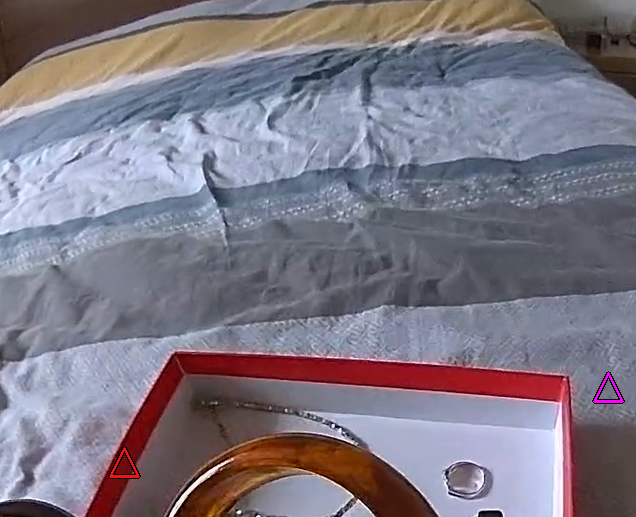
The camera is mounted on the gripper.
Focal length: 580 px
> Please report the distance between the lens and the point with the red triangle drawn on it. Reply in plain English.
Maybe 25.7 centimetres.
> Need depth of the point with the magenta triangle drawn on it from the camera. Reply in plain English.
Approximately 27.2 centimetres.
